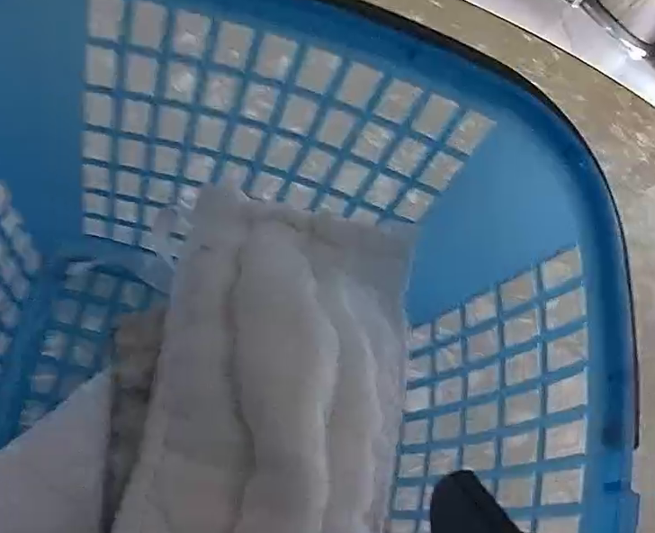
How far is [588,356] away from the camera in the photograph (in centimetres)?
16.5

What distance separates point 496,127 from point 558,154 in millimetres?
23

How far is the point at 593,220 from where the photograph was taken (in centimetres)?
17.4

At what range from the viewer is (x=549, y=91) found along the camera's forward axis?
380mm

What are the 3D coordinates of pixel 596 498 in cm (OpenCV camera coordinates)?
(8.1, 6.2, 13.6)

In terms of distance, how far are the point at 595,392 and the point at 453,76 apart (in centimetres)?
10.4

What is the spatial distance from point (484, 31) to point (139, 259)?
0.313m

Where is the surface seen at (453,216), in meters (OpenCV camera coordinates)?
(0.048, -0.019, 0.206)

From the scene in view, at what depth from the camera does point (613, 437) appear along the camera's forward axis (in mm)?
140

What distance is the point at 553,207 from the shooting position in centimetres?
18.4

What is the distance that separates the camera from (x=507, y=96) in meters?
0.162

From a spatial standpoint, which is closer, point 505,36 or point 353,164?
point 353,164

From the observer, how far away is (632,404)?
0.464ft

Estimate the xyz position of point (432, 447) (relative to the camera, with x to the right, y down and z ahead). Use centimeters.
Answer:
(4.4, 7.1, 21.2)

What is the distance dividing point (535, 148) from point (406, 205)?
56mm

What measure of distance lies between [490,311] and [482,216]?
4.2cm

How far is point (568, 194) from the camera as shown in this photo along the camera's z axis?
0.178 metres

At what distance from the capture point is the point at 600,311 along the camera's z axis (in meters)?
0.165

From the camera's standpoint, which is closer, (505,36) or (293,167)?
(293,167)

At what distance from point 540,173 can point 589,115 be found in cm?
26.7
